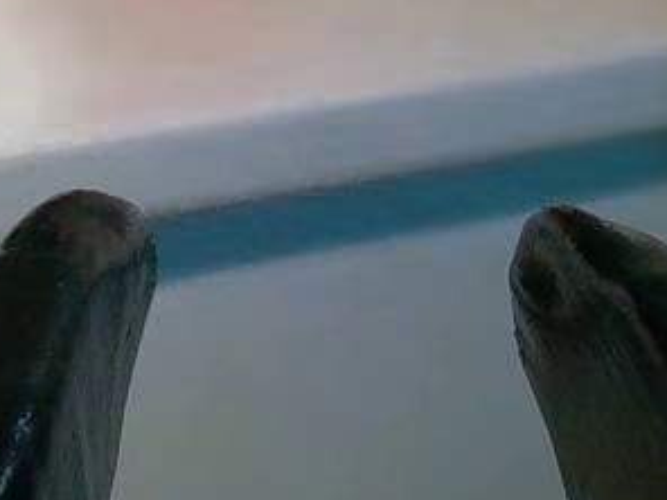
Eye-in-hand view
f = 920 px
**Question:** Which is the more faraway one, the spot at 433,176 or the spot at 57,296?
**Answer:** The spot at 433,176.

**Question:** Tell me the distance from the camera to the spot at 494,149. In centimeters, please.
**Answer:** About 37 cm.

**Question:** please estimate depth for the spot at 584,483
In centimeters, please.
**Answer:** About 9 cm.

